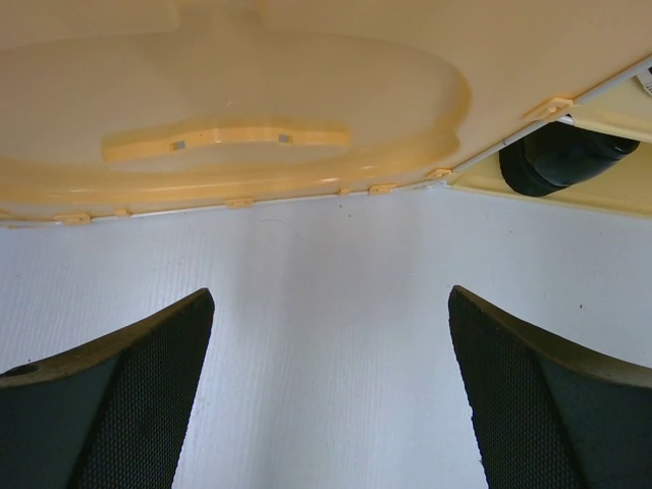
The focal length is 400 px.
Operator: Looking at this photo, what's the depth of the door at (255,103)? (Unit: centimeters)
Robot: It's about 18.0 cm away.
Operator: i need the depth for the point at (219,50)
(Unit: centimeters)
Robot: 13.5 cm from the camera.
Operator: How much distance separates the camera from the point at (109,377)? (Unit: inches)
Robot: It's about 3.4 in away.
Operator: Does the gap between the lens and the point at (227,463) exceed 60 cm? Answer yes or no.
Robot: no
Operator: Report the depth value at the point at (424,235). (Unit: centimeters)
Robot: Somewhere near 38.1 cm.
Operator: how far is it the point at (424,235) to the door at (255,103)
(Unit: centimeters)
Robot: Around 24.2 cm, point to point.
